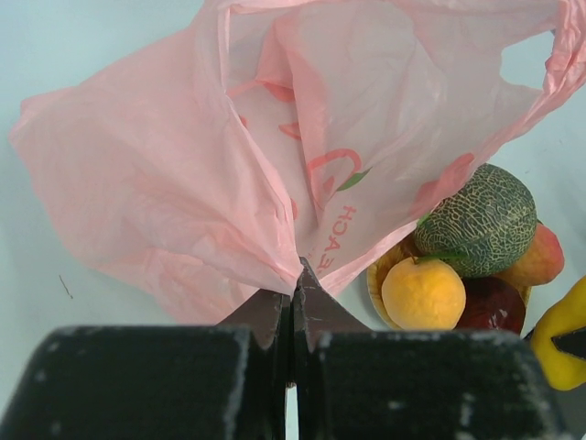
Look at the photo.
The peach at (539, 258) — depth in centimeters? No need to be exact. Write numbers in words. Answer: Thirty-eight centimetres
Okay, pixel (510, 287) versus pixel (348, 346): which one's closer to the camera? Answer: Pixel (348, 346)
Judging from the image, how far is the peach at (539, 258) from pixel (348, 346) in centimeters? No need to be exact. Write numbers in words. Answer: Forty-three centimetres
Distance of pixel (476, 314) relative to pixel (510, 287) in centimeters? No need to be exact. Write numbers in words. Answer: Six centimetres
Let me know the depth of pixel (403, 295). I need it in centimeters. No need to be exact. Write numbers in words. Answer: Thirty-two centimetres
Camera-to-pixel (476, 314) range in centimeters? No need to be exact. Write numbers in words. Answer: Thirty-four centimetres
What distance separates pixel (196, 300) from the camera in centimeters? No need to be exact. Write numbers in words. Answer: Thirty-one centimetres
